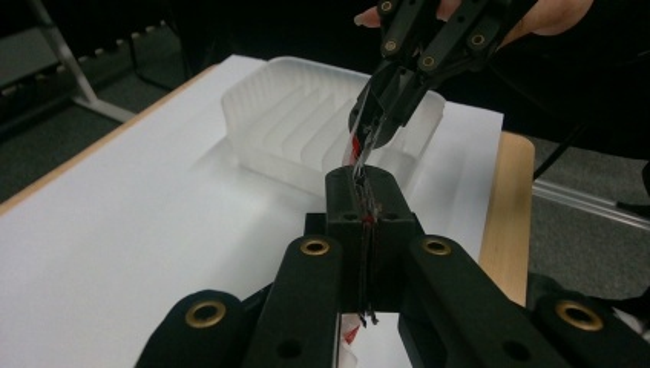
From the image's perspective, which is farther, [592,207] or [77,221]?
[592,207]

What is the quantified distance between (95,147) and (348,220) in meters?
0.510

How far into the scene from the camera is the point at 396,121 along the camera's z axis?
16.9 centimetres

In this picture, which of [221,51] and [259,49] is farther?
[221,51]

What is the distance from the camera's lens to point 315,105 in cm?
42.4

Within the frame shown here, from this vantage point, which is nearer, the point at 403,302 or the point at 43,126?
the point at 403,302

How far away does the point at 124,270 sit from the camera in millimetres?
327

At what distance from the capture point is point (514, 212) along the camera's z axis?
39.6cm

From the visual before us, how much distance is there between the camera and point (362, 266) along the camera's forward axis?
7.9cm

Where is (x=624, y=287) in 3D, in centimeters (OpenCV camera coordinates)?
(90.1, 31.0, 99.4)

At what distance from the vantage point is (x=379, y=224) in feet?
0.251

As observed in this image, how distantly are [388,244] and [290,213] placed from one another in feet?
0.997

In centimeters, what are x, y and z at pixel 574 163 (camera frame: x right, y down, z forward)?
(102.3, -8.7, 135.6)

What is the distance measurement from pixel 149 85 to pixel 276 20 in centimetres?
107.8

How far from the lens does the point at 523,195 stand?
1.364 feet

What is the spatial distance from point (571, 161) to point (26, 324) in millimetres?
1680

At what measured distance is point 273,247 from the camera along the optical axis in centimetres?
34.5
